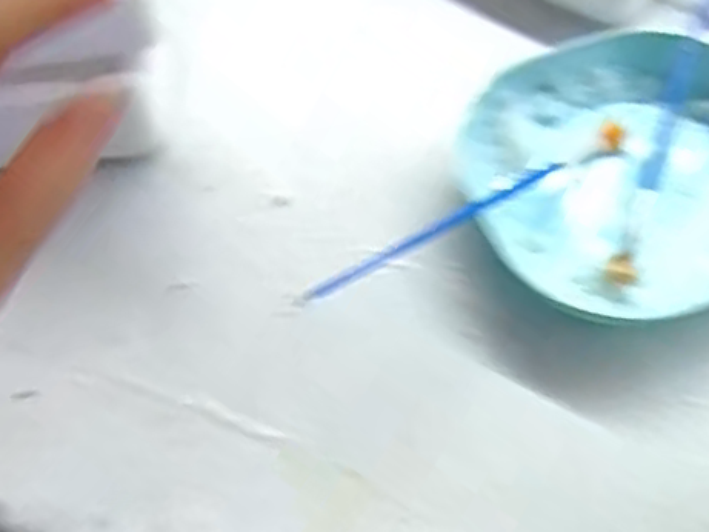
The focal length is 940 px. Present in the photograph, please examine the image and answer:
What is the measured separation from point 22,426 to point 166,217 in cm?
9.9

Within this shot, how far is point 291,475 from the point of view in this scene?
32.4cm

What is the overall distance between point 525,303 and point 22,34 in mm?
205

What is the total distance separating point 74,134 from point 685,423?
0.729 ft

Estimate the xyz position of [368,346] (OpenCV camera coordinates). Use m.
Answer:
(0.005, 0.030, 0.348)

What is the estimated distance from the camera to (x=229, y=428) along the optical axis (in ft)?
1.095

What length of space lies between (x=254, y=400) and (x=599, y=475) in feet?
0.406

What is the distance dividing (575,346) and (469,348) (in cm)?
3.9

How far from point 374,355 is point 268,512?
0.068m

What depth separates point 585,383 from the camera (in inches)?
13.20

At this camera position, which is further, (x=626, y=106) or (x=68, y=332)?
(x=626, y=106)

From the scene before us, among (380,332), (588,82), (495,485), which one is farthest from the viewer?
(588,82)

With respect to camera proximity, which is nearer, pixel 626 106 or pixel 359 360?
pixel 359 360

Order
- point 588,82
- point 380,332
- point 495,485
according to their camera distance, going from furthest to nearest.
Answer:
point 588,82 > point 380,332 > point 495,485

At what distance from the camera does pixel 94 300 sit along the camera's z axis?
36.6 centimetres

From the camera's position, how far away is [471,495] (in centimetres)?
31.6

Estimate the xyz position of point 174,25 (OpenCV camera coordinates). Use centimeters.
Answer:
(-8.5, -11.4, 45.0)

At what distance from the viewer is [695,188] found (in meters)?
0.374

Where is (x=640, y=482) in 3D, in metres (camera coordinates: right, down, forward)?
(0.097, 0.073, 0.314)

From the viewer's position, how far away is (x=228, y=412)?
1.106ft

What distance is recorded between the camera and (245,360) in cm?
34.7

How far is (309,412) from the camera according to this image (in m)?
0.336

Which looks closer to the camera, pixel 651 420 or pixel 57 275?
pixel 651 420
